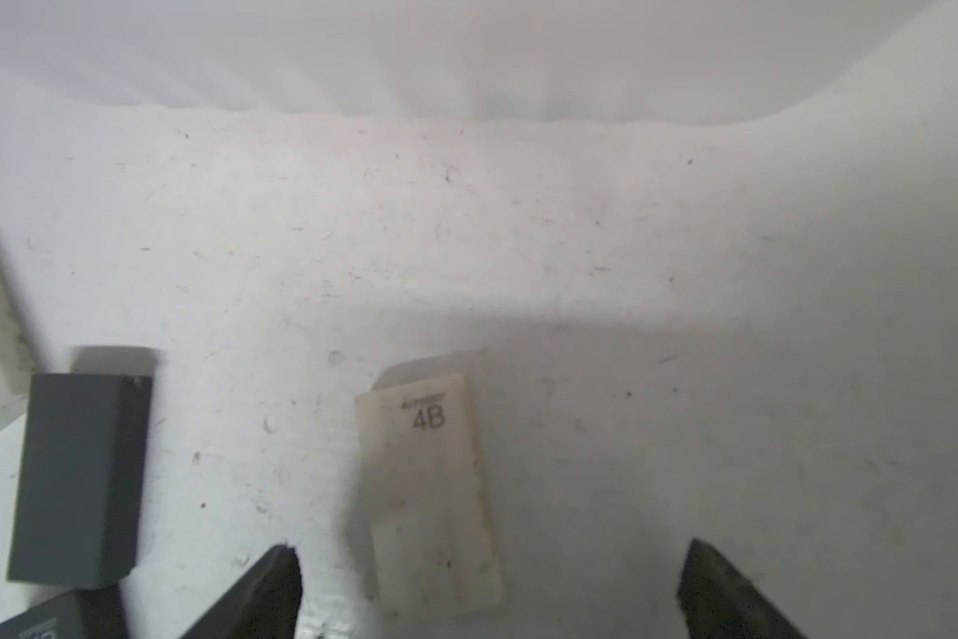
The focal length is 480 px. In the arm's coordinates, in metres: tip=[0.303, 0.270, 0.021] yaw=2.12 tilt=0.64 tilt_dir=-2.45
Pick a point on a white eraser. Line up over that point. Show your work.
White eraser: at (431, 495)
Spot straight below the gripper: (491, 565)
Offset right in the image ≈ -0.012 m
Offset up in the image ≈ 0.012 m
Image right, in the arm's axes = (cos(yaw), sin(yaw)) = (cos(2.12), sin(2.12)) = (-0.522, 0.853)
Image up, in the arm's axes = (-sin(yaw), cos(yaw)) = (-0.853, -0.522)
Move = offset right × image right + offset up × image up = -0.012 × (-0.522, 0.853) + 0.012 × (-0.853, -0.522) = (-0.004, -0.017) m
New position = tip + move = (0.303, 0.270) + (-0.004, -0.017) = (0.299, 0.253) m
Length of the move = √((-0.004)² + (-0.017)²) = 0.017 m
Lined up to begin with (within 0.02 m)? 0.017 < 0.02, so yes
